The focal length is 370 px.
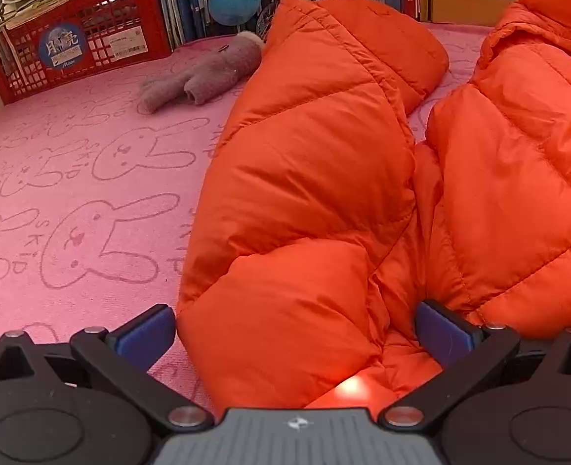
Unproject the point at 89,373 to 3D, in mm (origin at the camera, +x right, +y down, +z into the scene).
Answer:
(-49, 35, 78)

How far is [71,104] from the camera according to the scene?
0.393 metres

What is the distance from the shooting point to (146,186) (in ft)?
0.800

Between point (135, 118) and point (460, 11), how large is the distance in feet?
1.441

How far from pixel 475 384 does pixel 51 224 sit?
0.272 metres

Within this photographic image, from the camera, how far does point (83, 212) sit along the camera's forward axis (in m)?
0.236

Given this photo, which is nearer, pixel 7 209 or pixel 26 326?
pixel 26 326

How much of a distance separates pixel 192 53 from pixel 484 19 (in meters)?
0.413

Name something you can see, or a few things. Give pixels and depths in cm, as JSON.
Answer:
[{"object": "pink bunny-print cloth", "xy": [66, 195], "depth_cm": 25.4}, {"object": "red crate", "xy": [86, 41], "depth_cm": 42.9}, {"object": "grey plush toy", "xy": [204, 71], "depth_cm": 31.6}]

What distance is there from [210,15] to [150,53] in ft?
0.323

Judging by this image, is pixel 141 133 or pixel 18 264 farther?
pixel 141 133

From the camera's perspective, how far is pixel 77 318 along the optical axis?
0.175m

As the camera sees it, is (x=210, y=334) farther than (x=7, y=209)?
No

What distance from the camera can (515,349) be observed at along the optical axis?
0.078m

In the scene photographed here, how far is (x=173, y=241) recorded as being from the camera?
205 millimetres

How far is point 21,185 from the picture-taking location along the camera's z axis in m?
0.278

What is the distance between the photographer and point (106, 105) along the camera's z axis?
363 mm

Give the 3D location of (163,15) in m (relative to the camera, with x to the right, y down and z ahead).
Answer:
(-0.171, -0.294, 0.422)
